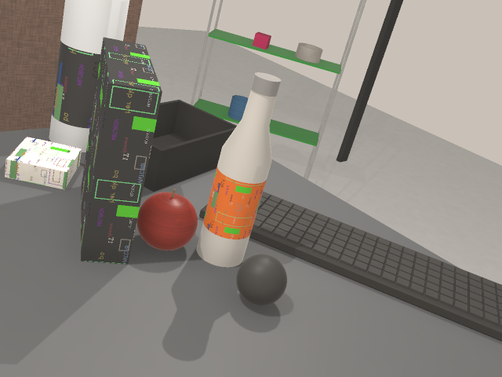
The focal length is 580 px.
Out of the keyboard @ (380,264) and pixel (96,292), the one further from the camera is the keyboard @ (380,264).
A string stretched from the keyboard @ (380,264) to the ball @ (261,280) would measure 22 cm.
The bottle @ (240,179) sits 65 cm from the camera.
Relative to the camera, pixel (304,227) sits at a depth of 81 cm.
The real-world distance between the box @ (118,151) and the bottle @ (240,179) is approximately 14 cm.
